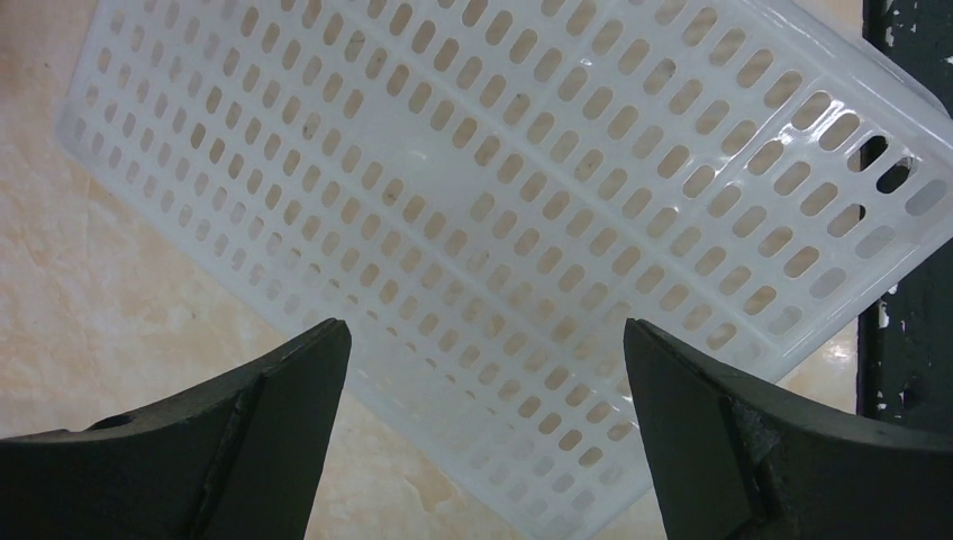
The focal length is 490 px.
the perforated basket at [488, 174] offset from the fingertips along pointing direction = 4.9 in.
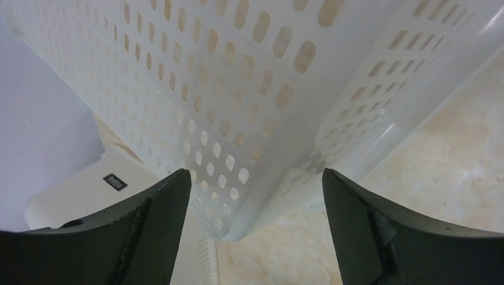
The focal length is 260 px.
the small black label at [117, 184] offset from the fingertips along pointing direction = 4.4 in.
